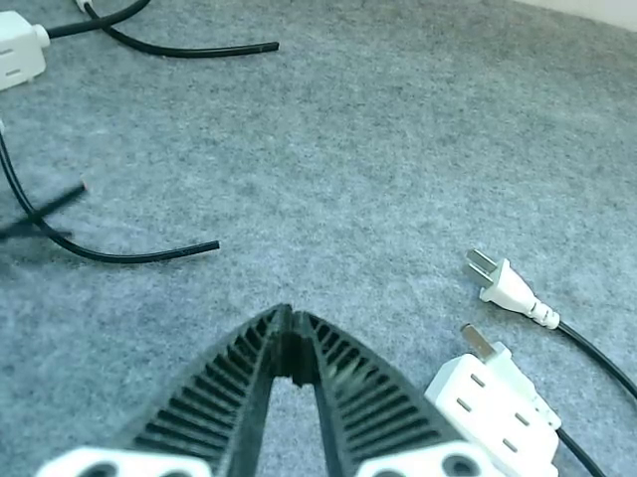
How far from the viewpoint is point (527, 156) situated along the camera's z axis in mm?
299

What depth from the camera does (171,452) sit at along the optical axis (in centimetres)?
8.0

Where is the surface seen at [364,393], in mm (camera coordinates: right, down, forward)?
(7, 33, 96)

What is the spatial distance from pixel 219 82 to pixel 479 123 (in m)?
0.173

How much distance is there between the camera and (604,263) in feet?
0.857

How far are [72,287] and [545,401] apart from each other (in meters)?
0.208

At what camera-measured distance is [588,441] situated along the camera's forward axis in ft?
0.651

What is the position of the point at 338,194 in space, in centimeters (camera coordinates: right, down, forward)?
(0.4, -2.4, 24.5)

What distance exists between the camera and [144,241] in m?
0.202

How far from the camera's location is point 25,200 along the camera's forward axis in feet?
0.639

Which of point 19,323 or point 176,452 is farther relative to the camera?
point 19,323

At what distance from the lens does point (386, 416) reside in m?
0.090

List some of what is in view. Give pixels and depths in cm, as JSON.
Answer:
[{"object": "wide white socket", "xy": [494, 401], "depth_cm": 17.9}]

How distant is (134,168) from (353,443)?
18.6 cm

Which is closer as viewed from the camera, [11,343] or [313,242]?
[11,343]

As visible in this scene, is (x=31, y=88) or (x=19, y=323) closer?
(x=19, y=323)

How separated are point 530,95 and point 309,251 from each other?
232 millimetres

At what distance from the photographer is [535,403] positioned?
0.190 metres
